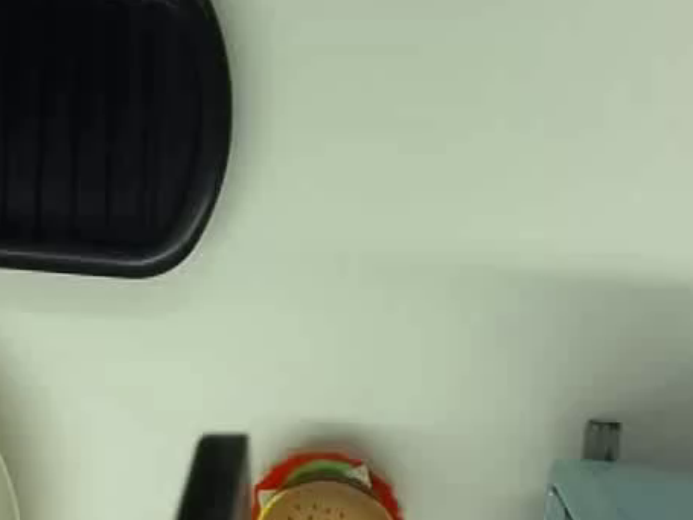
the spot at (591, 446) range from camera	58.0 cm
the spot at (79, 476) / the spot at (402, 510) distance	17.3 cm
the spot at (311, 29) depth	55.9 cm
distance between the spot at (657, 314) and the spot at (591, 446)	7.6 cm
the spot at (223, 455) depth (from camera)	14.5 cm
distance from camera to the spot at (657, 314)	57.5 cm
